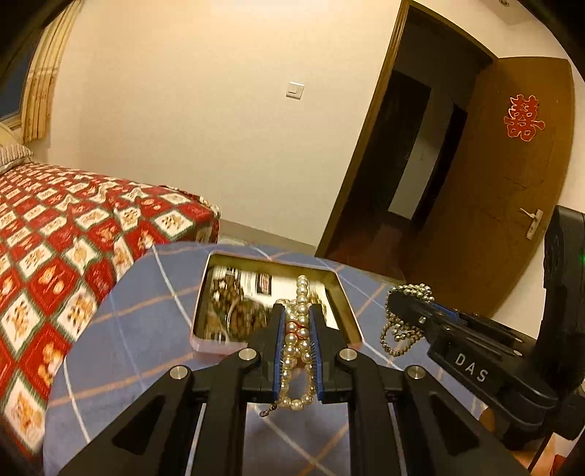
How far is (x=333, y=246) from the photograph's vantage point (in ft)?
6.086

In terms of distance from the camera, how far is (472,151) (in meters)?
1.071

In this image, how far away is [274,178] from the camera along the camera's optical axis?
1328mm

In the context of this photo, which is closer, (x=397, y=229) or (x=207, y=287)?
(x=207, y=287)

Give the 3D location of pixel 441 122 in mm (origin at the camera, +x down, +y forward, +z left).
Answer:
(-1773, 2199, -1999)

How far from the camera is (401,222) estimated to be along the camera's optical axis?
9.937 feet

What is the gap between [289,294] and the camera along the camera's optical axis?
344 mm

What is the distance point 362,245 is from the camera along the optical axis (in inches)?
80.93

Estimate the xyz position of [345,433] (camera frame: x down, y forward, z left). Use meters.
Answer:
(0.195, 0.180, -0.054)

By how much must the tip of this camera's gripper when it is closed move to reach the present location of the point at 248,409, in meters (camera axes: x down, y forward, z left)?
(0.124, 0.055, 0.046)

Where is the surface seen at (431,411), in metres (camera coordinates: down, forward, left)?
(0.048, 0.046, -0.041)

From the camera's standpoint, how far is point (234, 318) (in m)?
0.239

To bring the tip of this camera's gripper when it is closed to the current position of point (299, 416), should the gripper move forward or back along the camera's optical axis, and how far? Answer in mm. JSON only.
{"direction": "forward", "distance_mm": 61}

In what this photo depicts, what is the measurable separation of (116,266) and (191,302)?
150mm

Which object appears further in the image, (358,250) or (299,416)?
(358,250)

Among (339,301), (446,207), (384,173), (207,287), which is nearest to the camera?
(207,287)

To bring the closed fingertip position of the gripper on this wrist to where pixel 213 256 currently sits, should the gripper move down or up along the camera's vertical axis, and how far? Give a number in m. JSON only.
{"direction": "up", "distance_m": 0.029}

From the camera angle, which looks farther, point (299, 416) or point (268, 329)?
point (299, 416)

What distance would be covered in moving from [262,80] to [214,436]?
4.705 feet

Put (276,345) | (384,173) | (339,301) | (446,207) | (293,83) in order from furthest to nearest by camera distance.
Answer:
1. (384,173)
2. (446,207)
3. (293,83)
4. (339,301)
5. (276,345)

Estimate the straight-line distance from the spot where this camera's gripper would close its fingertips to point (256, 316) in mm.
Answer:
126

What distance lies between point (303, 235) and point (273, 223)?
218 mm

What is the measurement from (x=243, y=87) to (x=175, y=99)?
470 millimetres

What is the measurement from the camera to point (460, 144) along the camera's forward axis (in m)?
1.213

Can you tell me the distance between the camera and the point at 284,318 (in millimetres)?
106

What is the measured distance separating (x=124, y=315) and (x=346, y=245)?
1.863m

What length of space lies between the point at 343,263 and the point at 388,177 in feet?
5.724
